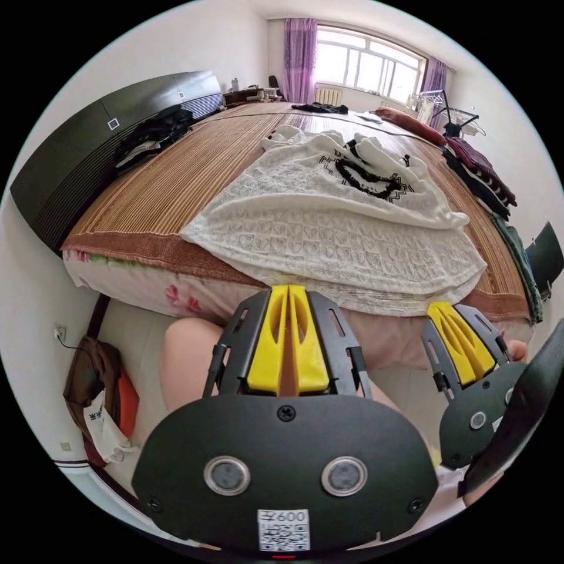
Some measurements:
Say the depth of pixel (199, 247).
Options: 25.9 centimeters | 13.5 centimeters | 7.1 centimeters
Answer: 25.9 centimeters
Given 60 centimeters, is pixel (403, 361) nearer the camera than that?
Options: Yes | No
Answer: Yes
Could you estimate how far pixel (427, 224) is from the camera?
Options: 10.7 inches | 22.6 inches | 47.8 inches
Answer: 10.7 inches
